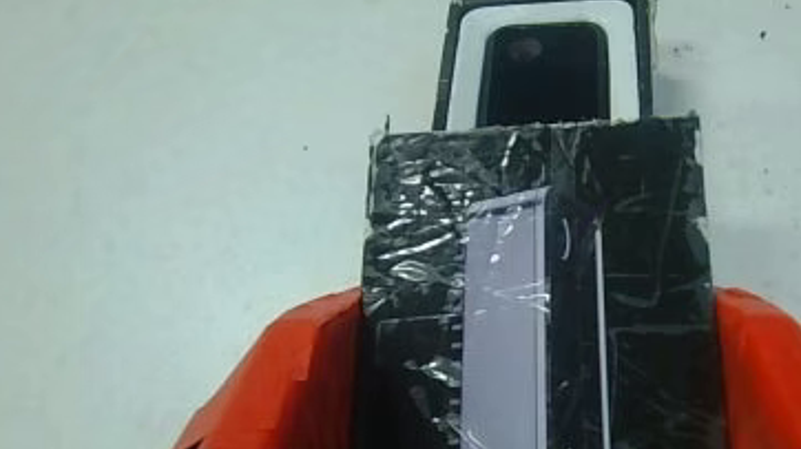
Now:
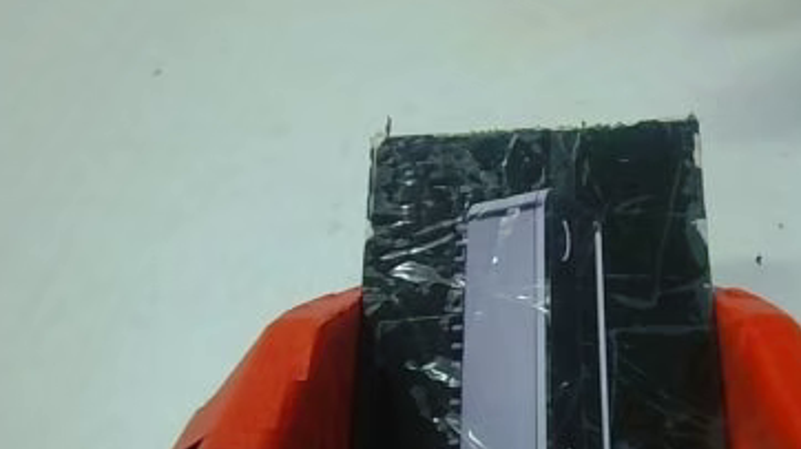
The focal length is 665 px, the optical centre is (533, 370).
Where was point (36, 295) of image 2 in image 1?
[85, 78]
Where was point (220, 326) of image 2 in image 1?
[254, 103]
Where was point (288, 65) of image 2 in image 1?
out of view
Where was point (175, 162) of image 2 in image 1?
out of view
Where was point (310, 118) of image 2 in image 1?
out of view
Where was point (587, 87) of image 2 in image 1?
out of view
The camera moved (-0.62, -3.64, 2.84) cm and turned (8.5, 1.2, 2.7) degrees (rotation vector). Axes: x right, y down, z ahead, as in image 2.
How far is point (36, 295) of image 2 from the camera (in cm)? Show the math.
Match in image 1: (85, 78)
Lens distortion: small
Without the rotation = (85, 78) rotated by (-8.5, -1.2, -2.7) degrees = (77, 206)
Disparity in y = 206 - 295 = -89 px
Pixels from centre = 206 - 370 = -164 px
Depth = (focal length · move down - pixels from centre · move ahead) / disparity = (665 · (-3.64) - (-164) · 2.84) / (-89) = (-2420.6 - (-465.76)) / (-89) = -1954.84 / (-89) = 22.0 cm
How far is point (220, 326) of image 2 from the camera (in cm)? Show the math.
Match in image 1: (254, 103)
Lens distortion: small
Without the rotation = (254, 103) rotated by (-8.5, -1.2, -2.7) degrees = (241, 223)
Disparity in y = 223 - 326 = -103 px
Pixels from centre = 223 - 370 = -147 px
Depth = (focal length · move down - pixels from centre · move ahead) / disparity = (665 · (-3.64) - (-147) · 2.84) / (-103) = (-2420.6 - (-417.48)) / (-103) = -2003.12 / (-103) = 19.4 cm
